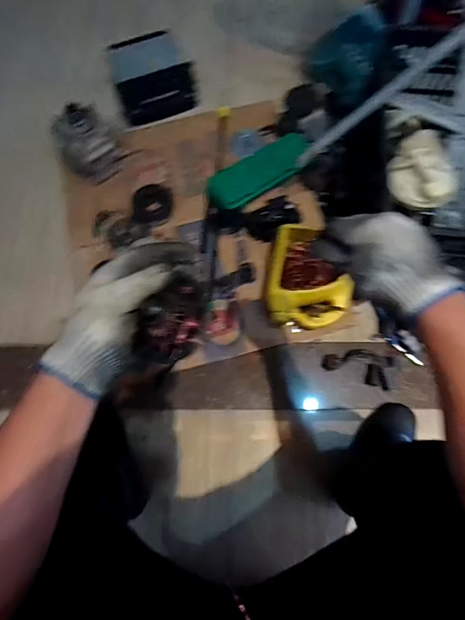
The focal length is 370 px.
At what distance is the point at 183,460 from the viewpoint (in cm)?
78.1

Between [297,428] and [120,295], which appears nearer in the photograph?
[120,295]

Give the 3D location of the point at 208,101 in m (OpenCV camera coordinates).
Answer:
(-0.072, -0.626, 1.120)

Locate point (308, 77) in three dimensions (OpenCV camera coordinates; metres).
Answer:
(0.219, -0.670, 1.075)

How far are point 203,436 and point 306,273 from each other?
1.398 ft

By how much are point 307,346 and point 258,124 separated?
63.8 cm

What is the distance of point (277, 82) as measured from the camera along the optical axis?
107.4 centimetres

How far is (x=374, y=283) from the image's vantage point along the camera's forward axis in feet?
1.14

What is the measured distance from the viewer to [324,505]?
2.435ft

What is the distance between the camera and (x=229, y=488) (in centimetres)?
77.1

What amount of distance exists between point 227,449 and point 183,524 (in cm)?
16.4

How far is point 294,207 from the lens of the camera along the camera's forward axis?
34.91 inches

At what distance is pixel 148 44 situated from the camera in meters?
1.14

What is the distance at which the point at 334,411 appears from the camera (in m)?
0.84

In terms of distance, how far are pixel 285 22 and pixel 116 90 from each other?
1.869ft

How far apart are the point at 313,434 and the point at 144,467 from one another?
1.213ft

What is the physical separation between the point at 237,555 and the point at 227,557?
1.9 cm

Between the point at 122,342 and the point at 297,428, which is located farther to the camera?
the point at 297,428

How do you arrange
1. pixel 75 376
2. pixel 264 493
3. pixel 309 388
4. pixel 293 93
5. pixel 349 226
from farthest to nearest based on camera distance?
1. pixel 293 93
2. pixel 309 388
3. pixel 264 493
4. pixel 349 226
5. pixel 75 376

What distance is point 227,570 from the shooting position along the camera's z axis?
0.71 m

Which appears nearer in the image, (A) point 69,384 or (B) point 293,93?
(A) point 69,384

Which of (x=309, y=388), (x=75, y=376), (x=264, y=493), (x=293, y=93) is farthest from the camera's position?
(x=293, y=93)

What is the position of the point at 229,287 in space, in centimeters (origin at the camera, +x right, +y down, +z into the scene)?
(-0.6, -5.4, 89.5)
